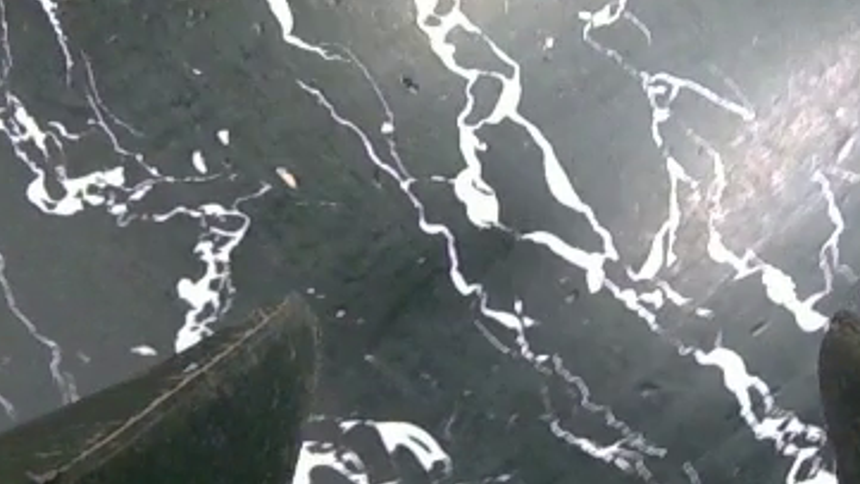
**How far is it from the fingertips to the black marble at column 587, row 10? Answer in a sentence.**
The Euclidean distance from the gripper fingertips to the black marble at column 587, row 10 is 18.4 centimetres.

